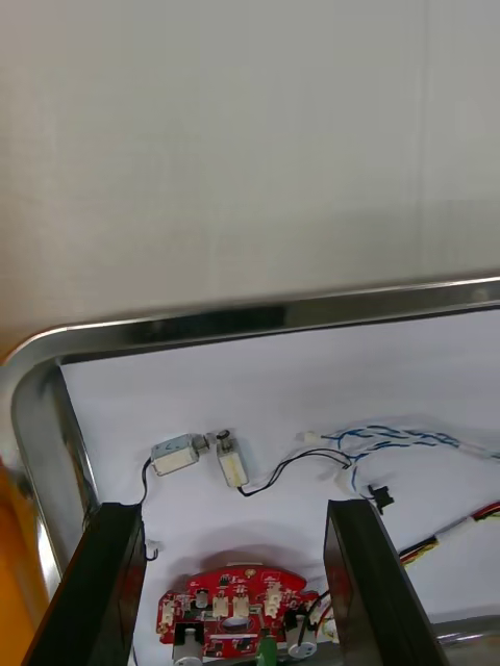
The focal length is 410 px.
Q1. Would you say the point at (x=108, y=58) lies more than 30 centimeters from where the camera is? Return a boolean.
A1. False

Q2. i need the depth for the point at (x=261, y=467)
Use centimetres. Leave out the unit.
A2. 21.2

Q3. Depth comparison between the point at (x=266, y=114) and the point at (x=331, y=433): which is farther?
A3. point at (x=331, y=433)

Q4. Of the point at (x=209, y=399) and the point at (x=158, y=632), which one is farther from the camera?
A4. point at (x=158, y=632)

